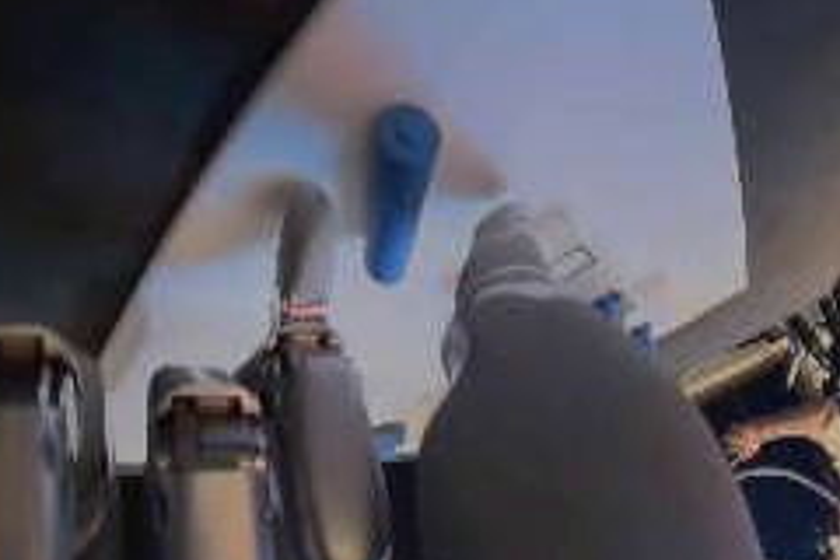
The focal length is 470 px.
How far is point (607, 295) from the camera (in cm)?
17.9
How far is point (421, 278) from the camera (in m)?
0.176
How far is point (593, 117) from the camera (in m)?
0.121
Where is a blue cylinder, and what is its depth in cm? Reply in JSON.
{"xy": [404, 138], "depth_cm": 10.3}
